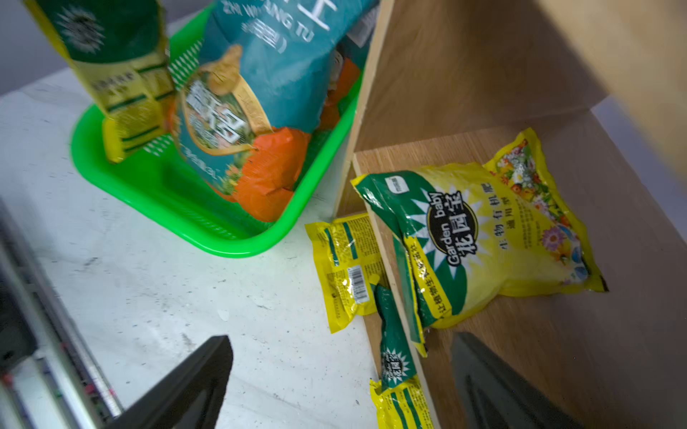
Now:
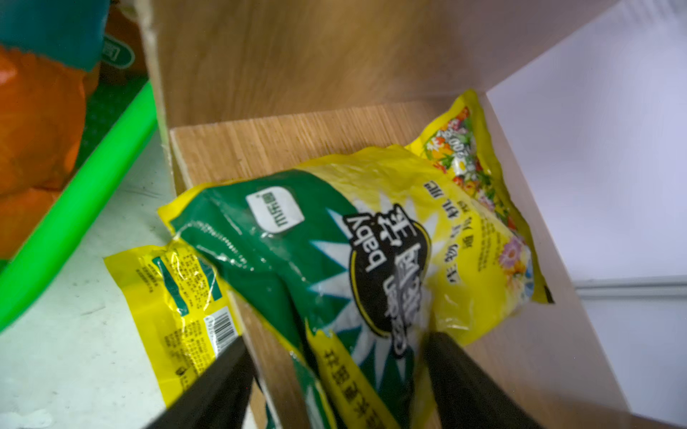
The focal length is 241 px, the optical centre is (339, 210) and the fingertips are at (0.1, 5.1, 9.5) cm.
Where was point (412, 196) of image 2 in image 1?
[470, 188]
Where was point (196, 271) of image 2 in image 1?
[344, 239]
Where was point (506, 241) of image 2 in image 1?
[546, 228]
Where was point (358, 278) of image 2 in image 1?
[430, 218]
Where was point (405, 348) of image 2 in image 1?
[457, 263]
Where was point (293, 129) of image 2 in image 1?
[406, 151]
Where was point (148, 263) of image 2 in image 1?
[322, 231]
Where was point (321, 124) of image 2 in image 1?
[423, 147]
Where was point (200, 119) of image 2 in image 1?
[365, 148]
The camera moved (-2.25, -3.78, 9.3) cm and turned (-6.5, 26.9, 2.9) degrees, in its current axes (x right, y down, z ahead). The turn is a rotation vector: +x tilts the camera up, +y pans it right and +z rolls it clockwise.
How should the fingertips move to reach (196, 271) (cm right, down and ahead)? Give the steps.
Same point in image 1: (344, 239)
Lens distortion: small
Without the rotation = (344, 239) rotated by (6.5, -26.9, -2.9) degrees = (224, 215)
Disparity in y = 215 - 271 = -56 px
Pixels from centre = 215 - 210 = 5 px
Depth = (focal length · move down - pixels from centre · move ahead) / disparity = (241 · (-3.78) - 5 · 9.3) / (-56) = (-910.98 - 46.5) / (-56) = -957.48 / (-56) = 17.1 cm
Right of the camera ≈ -10.2 cm
Down from the camera ≈ 4.0 cm
Offset = (right, down, depth) - fingertips = (-10.2, 4.0, 17.1) - (0.1, 5.1, 9.5) = (-10.3, -1.1, 7.6) cm
If I closed now, would that point be between the fingertips? no
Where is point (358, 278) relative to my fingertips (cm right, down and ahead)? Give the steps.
Same point in image 1: (430, 218)
Lens distortion: small
Without the rotation = (430, 218) rotated by (6.5, -26.9, -2.9) degrees = (312, 189)
Disparity in y = 189 - 278 = -89 px
Pixels from centre = 189 - 210 = -21 px
Depth = (focal length · move down - pixels from centre · move ahead) / disparity = (241 · (-3.78) - (-21) · 9.3) / (-89) = (-910.98 - (-195.3)) / (-89) = -715.68 / (-89) = 8.0 cm
Right of the camera ≈ 0.6 cm
Down from the camera ≈ 2.1 cm
Offset = (right, down, depth) - fingertips = (0.6, 2.1, 8.0) - (0.1, 5.1, 9.5) = (0.5, -3.0, -1.5) cm
If I closed now, would that point be between the fingertips? no
